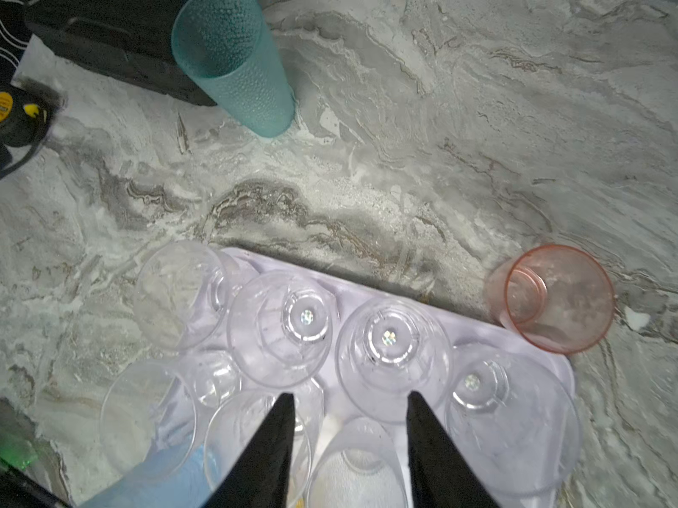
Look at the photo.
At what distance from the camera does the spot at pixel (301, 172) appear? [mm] around 327 mm
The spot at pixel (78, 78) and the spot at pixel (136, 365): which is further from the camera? the spot at pixel (78, 78)
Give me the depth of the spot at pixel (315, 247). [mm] around 315 mm
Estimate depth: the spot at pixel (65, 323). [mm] around 353 mm
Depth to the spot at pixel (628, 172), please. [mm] around 271 mm
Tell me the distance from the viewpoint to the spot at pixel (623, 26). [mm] around 288 mm
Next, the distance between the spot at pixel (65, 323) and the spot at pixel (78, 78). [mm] around 298 mm
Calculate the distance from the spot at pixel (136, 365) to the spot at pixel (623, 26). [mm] around 635 mm
